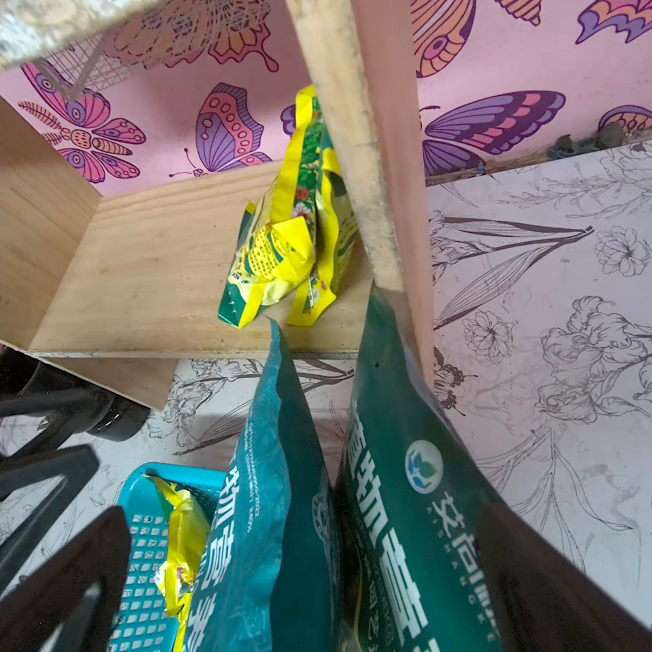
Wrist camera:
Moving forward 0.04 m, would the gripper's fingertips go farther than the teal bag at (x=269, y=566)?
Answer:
yes
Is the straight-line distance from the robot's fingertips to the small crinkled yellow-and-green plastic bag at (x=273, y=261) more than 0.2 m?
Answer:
no
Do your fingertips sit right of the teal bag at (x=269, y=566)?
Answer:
yes
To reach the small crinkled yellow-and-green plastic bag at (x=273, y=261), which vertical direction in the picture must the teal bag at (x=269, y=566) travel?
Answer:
up
